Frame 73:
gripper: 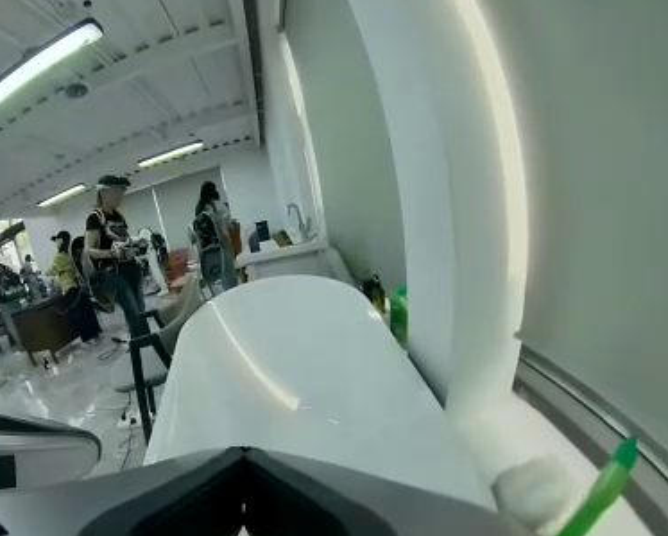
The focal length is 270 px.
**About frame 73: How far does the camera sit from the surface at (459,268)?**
The depth is 20.9 inches.

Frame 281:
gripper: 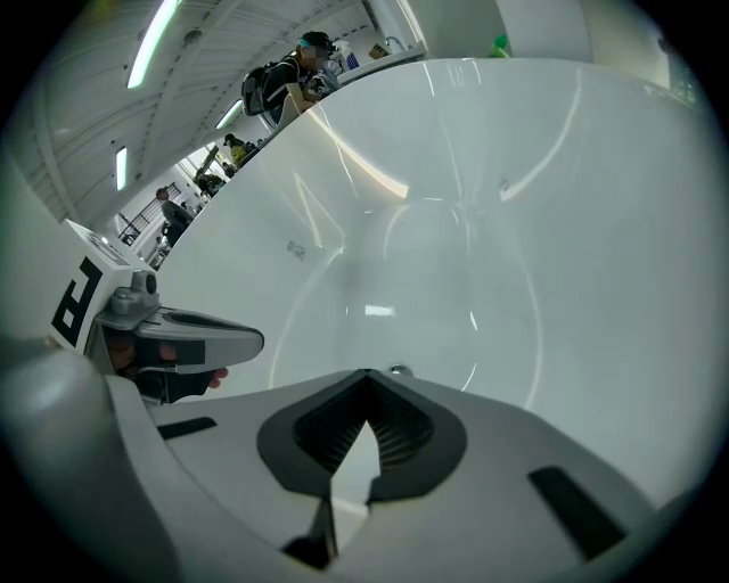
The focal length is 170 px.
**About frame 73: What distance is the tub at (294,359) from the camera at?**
Looks like 40.9 inches.

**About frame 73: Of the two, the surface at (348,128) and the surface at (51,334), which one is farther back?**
The surface at (51,334) lies farther out.

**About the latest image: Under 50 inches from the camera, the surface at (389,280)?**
yes

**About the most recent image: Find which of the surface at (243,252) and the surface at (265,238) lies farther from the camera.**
The surface at (265,238) lies farther out.

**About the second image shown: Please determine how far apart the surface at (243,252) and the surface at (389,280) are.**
Looks like 15.0 inches.

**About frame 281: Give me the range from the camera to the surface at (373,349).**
It's roughly 15.8 inches from the lens.

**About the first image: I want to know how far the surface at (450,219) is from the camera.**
Roughly 20.4 inches from the viewpoint.

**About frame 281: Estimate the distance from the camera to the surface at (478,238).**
15.0 inches from the camera.

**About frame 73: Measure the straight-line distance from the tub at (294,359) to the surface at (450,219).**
approx 30.7 inches

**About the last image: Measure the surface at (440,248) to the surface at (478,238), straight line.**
Roughly 4.7 inches in a straight line.

